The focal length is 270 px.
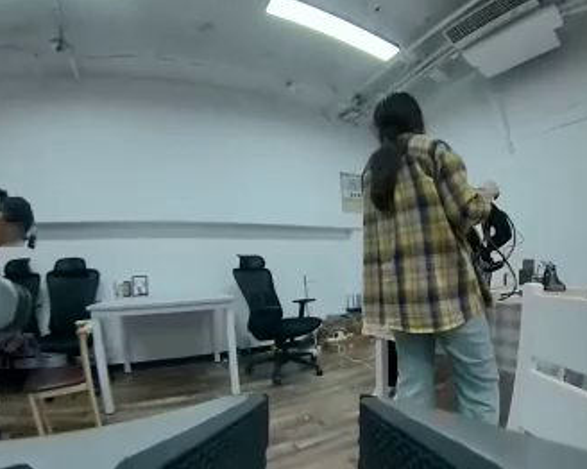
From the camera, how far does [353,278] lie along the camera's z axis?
11.150 feet

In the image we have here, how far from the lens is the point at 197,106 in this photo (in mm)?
2744

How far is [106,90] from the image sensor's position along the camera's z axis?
92.40 inches

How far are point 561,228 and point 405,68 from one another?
2.368 meters

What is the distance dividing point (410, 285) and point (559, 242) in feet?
7.525

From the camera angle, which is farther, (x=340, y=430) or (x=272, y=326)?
(x=272, y=326)

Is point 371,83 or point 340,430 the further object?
point 371,83

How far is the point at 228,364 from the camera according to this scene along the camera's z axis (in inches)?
96.89

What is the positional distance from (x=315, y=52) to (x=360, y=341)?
10.851ft

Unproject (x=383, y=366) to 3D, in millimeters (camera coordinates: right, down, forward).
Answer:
(490, 714, 1311)

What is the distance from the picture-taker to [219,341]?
2657mm

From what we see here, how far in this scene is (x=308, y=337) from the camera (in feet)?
9.286

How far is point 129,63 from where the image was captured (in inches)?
90.71

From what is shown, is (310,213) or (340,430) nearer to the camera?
(340,430)

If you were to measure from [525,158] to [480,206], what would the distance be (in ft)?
7.643

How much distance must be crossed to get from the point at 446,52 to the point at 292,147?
1.994 metres

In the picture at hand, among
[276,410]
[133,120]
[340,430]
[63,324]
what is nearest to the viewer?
[340,430]

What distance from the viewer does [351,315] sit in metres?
3.062

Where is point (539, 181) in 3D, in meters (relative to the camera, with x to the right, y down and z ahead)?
(2.306, -0.554, 1.971)

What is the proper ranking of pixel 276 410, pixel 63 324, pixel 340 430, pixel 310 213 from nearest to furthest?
pixel 340 430 → pixel 276 410 → pixel 63 324 → pixel 310 213

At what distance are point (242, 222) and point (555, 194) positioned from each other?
10.144ft

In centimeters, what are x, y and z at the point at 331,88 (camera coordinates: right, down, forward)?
(44.7, -178.0, 306.7)

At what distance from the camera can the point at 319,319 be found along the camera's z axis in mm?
2334
